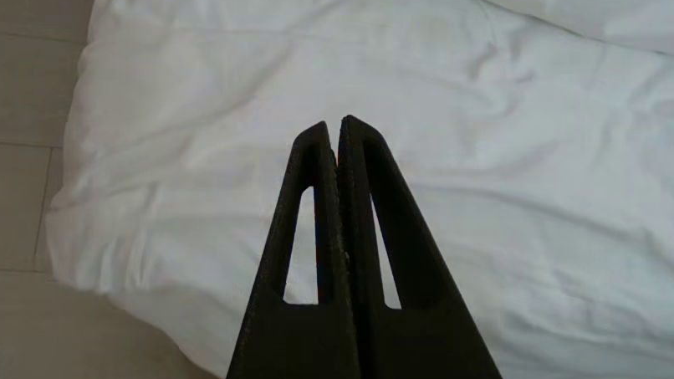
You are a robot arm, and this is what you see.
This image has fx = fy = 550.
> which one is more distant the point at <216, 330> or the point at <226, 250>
The farther one is the point at <216, 330>.
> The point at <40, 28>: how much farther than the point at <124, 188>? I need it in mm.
Around 560 mm deeper.
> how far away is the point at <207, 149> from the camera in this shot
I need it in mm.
Roughly 315 mm from the viewpoint.
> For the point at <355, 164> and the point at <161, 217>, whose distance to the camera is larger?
The more distant is the point at <161, 217>.
